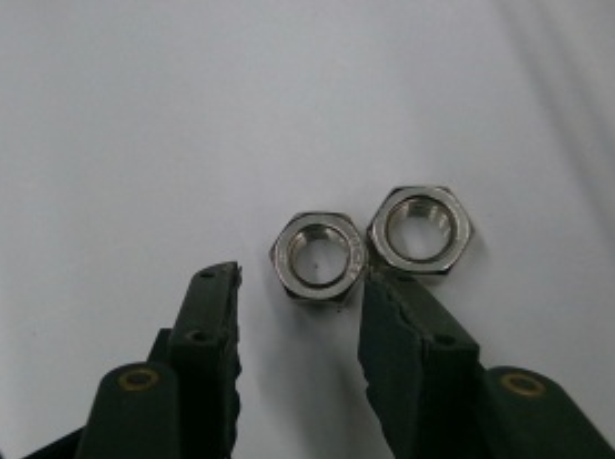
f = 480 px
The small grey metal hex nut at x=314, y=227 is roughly 2.3 centimeters across.
